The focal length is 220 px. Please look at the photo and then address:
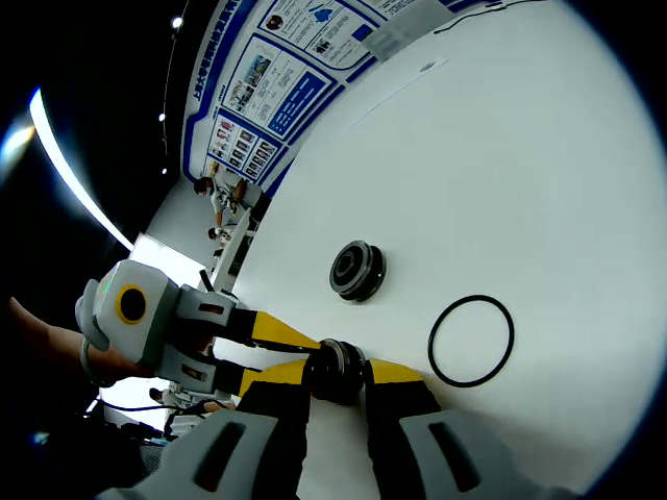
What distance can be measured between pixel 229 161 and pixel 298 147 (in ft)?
4.504

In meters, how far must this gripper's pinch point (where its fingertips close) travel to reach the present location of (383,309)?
0.039

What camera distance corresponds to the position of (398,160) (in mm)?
204

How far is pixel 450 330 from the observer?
0.308ft

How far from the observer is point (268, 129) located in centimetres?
241.3

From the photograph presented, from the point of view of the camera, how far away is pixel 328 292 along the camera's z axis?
0.197 meters

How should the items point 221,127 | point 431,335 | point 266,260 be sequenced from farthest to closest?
point 221,127
point 266,260
point 431,335

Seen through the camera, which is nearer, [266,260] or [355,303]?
[355,303]

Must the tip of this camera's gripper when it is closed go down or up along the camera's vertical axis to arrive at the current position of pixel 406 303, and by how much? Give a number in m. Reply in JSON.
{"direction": "up", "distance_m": 0.035}

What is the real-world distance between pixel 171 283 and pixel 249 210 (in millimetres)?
2170

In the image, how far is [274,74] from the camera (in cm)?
165.1

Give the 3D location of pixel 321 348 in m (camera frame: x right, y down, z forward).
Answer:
(-0.010, 0.057, 0.130)

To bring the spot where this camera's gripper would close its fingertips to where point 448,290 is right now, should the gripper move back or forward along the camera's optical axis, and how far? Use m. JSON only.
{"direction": "back", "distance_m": 0.020}

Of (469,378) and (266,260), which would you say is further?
(266,260)

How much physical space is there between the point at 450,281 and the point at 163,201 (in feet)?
17.520

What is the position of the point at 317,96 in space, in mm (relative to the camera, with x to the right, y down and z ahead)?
(-216, -1711, 1883)

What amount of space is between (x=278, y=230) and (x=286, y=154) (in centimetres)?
277.2

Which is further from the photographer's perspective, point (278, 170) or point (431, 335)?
point (278, 170)

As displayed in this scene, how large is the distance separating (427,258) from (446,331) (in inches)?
1.86

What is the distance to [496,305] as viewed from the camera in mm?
79

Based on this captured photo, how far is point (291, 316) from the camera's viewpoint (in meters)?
0.234

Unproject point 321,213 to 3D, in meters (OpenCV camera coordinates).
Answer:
(-0.023, -0.062, 0.304)

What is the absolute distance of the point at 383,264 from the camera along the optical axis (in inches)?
5.91

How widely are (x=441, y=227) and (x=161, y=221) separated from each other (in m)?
5.179

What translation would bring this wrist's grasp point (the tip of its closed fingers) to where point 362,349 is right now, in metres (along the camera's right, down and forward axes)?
(0.012, -0.002, 0.008)

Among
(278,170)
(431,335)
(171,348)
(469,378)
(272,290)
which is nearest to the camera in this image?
(469,378)

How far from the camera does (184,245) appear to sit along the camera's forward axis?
12.524ft
